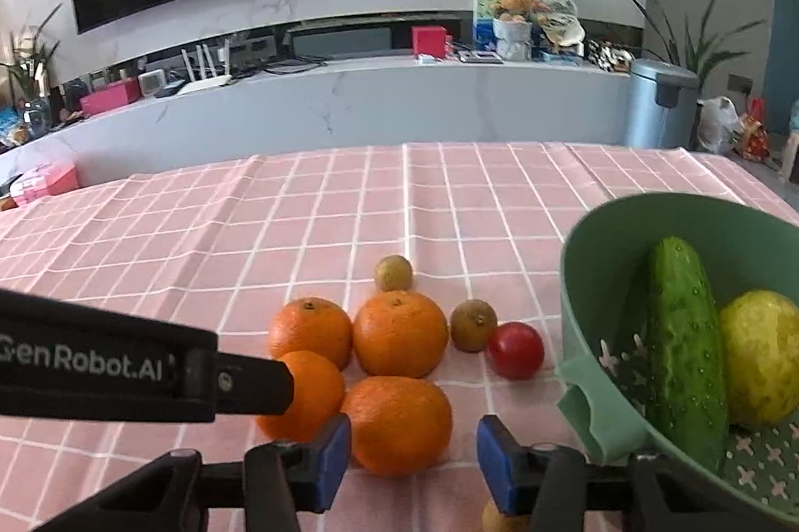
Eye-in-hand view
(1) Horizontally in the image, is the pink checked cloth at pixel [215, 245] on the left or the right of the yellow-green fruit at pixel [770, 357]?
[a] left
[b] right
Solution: [a] left
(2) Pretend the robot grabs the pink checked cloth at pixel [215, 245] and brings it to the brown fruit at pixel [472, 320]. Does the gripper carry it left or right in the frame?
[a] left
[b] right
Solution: [b] right
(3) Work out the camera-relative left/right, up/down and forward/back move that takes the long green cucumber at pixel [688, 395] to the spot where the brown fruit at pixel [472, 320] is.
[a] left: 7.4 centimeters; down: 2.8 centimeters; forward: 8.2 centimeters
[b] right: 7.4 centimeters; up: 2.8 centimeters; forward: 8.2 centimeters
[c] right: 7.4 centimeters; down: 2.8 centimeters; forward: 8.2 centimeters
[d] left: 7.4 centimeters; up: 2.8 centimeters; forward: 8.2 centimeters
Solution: [d] left: 7.4 centimeters; up: 2.8 centimeters; forward: 8.2 centimeters
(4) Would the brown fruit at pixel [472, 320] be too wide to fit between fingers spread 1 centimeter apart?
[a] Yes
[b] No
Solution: [a] Yes
